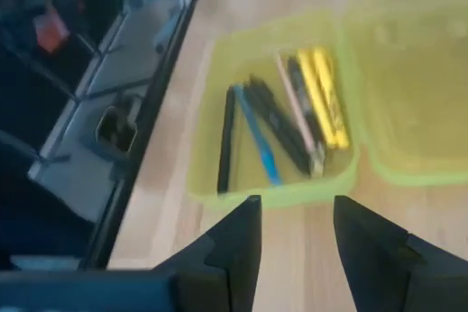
the blue pen at [267, 157] distance (gripper tips): 15.1 cm
fingertip offset to the yellow highlighter at [313, 87]: 2.6 cm right, 2.3 cm up, 20.0 cm forward
